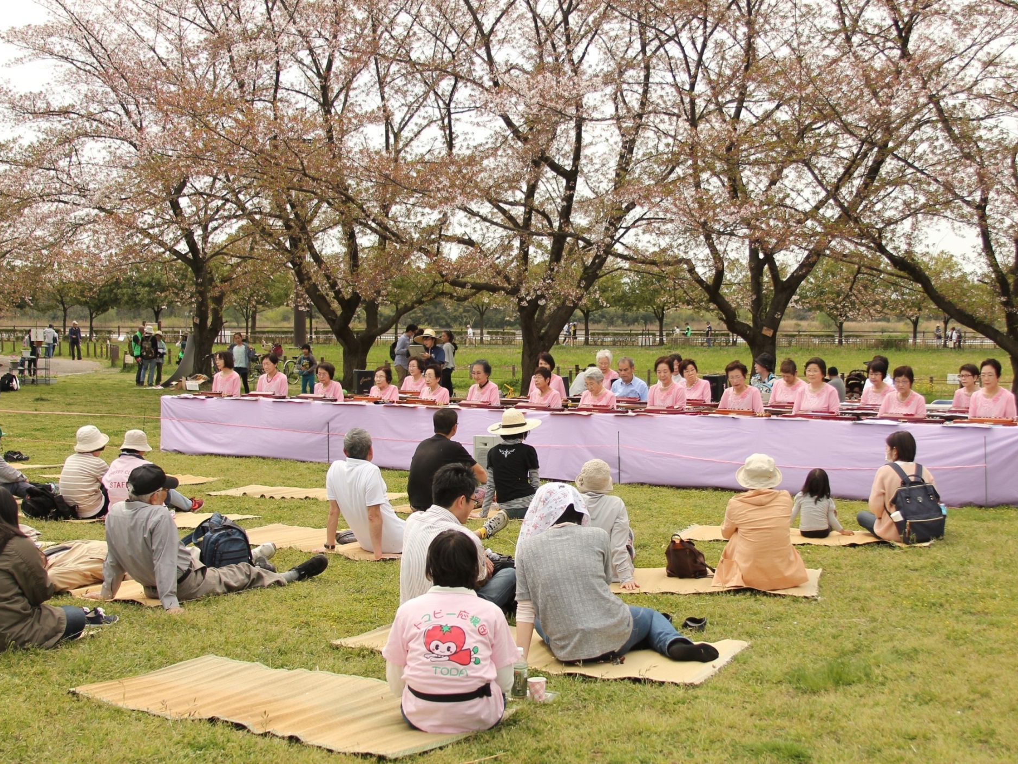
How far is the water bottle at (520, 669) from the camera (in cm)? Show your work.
Opposite edges: (522, 647), (517, 698)
Actual size ≈ 25.8 cm
Apparent size = √((522 - 517)² + (698 - 647)²) = 51 px
Focal length ≈ 950 px
Distance from the camera = focal length · actual size / apparent size = 950 · 25.8 / 51 = 480.6 cm
